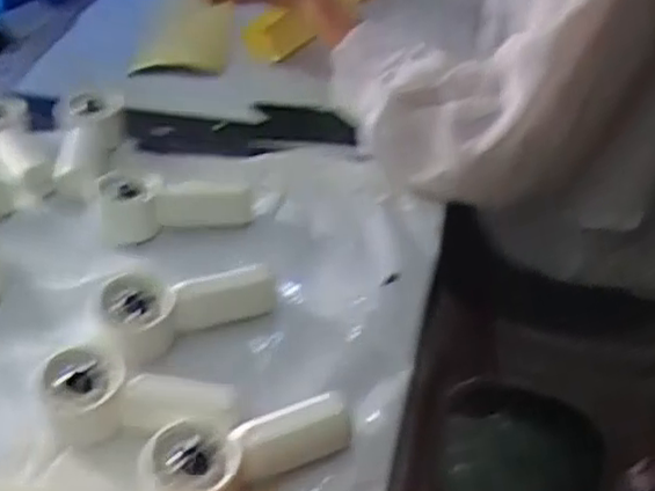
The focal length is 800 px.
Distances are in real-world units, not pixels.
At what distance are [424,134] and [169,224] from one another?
0.192 metres

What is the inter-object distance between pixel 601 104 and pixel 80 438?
0.390 meters

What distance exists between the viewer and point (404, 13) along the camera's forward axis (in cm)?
82.1

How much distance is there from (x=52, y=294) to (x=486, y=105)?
32.0 centimetres

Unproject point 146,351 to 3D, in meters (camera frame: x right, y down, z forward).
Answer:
(-0.103, 0.061, 0.456)

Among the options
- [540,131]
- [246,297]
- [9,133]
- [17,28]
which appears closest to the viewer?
[246,297]

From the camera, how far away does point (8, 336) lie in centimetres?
49.0

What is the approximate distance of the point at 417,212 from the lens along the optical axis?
0.574m

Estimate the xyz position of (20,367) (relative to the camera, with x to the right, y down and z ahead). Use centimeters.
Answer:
(-18.3, 7.3, 47.1)

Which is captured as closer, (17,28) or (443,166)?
(443,166)

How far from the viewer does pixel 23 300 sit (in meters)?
0.509

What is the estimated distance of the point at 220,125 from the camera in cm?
68.5

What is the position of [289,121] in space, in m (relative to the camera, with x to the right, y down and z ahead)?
(-0.032, -0.105, 0.679)

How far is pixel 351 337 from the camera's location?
508 mm

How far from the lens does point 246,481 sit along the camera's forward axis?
40.6 cm

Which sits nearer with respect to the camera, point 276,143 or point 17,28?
point 276,143

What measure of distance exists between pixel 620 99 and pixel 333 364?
263 mm

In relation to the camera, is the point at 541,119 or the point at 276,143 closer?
the point at 541,119

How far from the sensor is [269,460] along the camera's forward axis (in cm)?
40.8

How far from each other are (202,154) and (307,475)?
0.984 feet

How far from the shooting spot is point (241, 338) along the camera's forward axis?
0.491 m

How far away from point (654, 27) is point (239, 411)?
35.5cm

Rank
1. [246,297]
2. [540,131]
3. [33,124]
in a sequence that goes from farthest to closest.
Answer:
[33,124] > [540,131] > [246,297]
